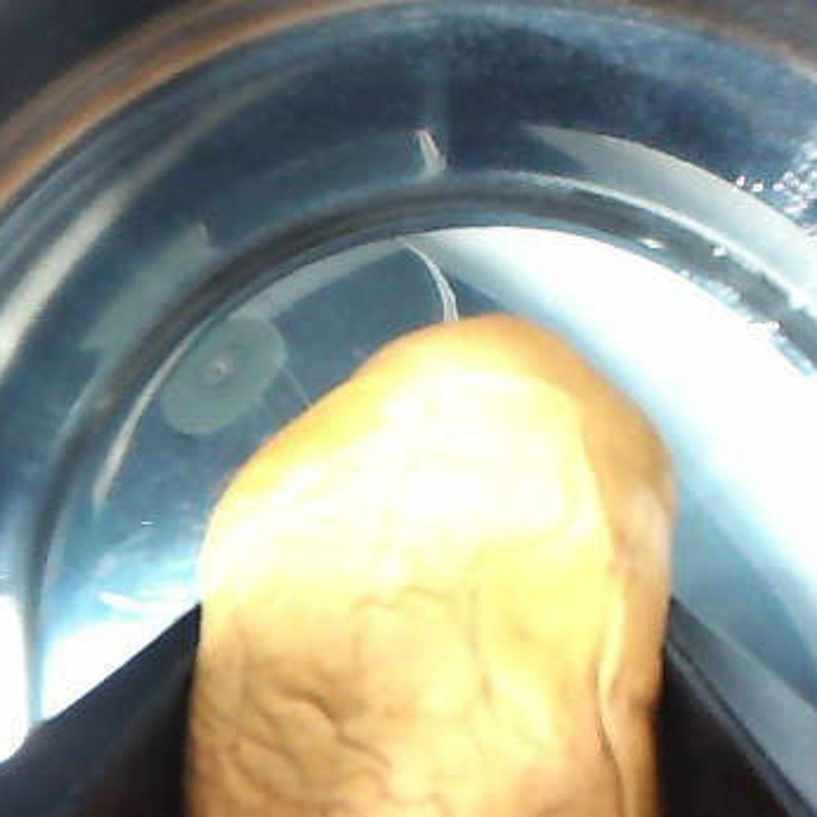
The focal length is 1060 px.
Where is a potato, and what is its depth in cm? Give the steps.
Location: (435, 565)
Edge pixels: (205, 627), (660, 637)
Apparent size = sqrt((660 - 205)**2 + (637 - 627)**2) = 455 px
True size ~ 4.1 cm
Distance = focal length * true size / apparent size = 1060 * 4.1 / 455 = 9.6 cm
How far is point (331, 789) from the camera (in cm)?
8.6
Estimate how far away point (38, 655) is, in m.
0.160
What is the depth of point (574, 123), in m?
0.153
